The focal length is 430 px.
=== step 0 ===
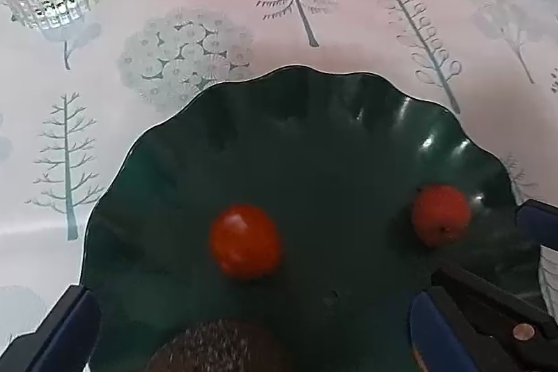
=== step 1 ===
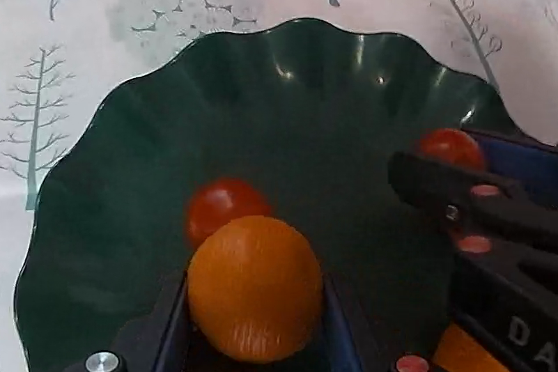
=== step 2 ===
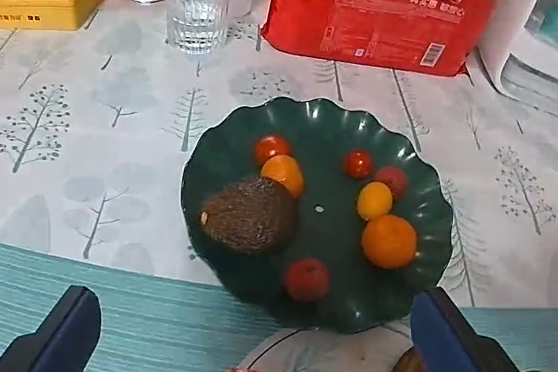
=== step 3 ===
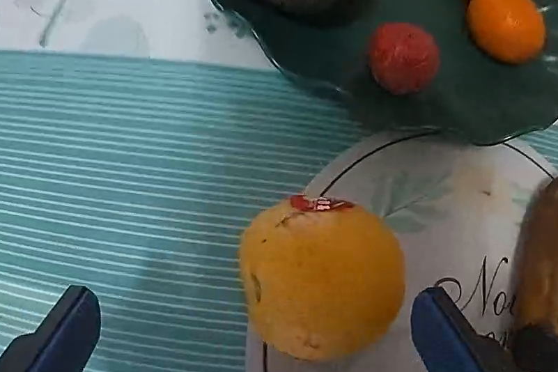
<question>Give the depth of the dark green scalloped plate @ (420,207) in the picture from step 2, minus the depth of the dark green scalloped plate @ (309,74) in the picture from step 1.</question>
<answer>189 mm</answer>
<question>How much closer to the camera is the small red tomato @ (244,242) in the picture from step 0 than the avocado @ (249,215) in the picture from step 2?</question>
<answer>113 mm</answer>
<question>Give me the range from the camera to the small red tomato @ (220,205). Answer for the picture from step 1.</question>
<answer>approximately 148 mm</answer>
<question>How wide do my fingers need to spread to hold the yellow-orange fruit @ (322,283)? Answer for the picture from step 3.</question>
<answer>approximately 49 mm</answer>
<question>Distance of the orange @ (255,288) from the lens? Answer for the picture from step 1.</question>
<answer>approximately 95 mm</answer>
